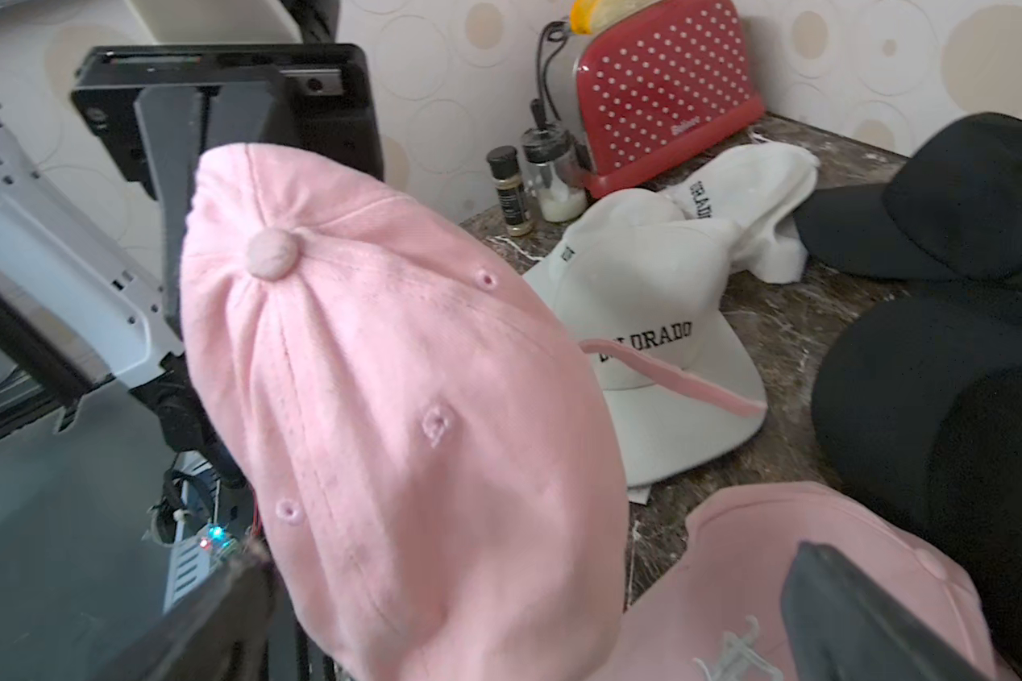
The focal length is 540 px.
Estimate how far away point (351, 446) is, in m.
0.14
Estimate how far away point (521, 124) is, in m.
0.85
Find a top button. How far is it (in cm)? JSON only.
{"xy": [274, 245], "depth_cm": 15.3}
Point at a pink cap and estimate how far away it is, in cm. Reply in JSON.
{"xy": [398, 389], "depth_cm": 14.5}
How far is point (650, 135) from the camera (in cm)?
69.6
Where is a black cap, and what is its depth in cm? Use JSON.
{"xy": [967, 215], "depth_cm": 44.0}
